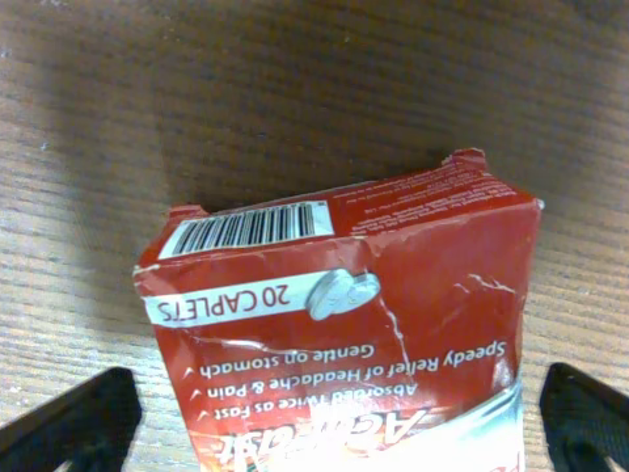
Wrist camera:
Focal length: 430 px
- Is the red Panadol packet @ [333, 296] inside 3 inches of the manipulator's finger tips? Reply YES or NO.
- YES
